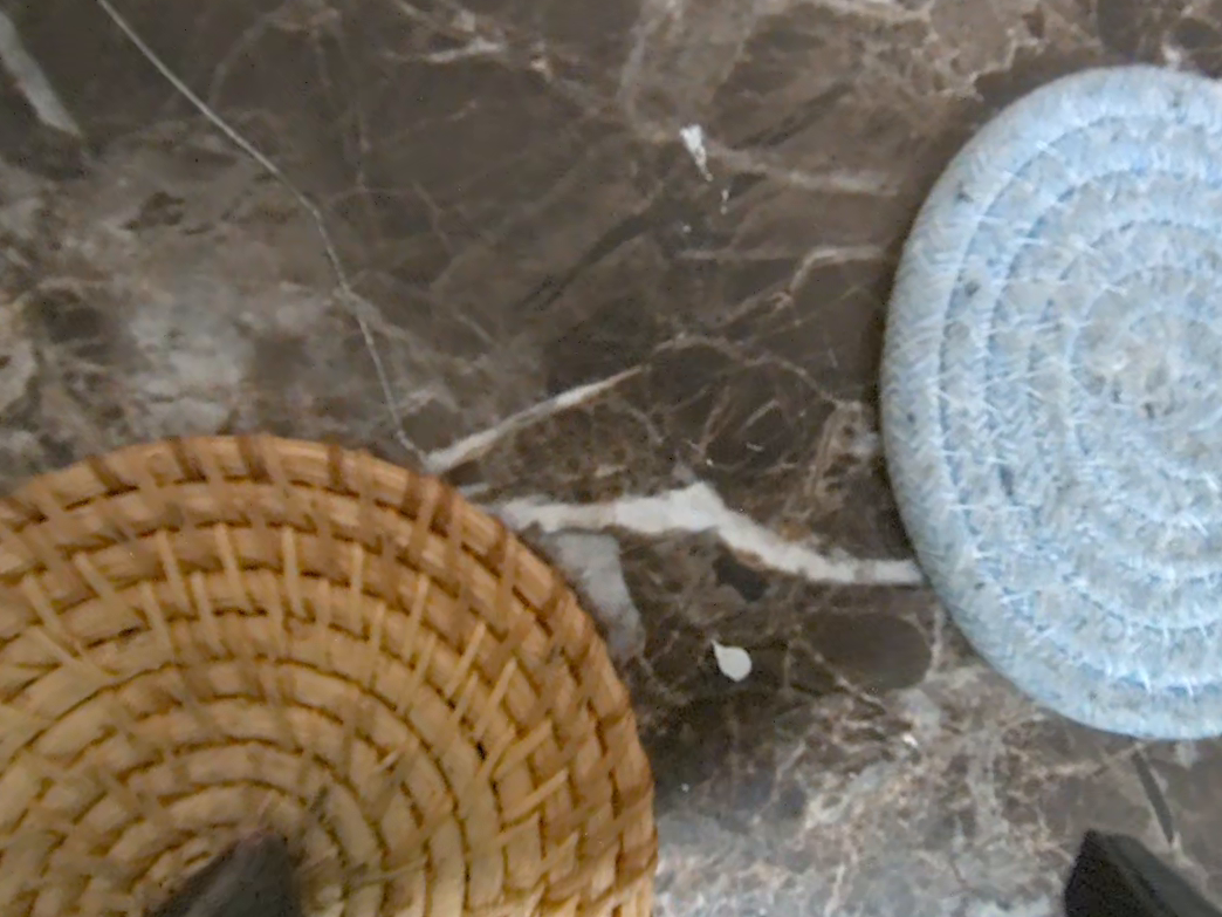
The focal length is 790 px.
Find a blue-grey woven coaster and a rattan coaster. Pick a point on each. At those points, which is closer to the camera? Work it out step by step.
Blue-grey woven coaster: at (1159, 349), depth ≈ 13.0 cm
Rattan coaster: at (215, 642), depth ≈ 9.6 cm
Compare the depths: 9.6 < 13.0
Closer: rattan coaster
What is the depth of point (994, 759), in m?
0.126
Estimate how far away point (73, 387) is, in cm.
9.8
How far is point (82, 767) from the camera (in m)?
0.093
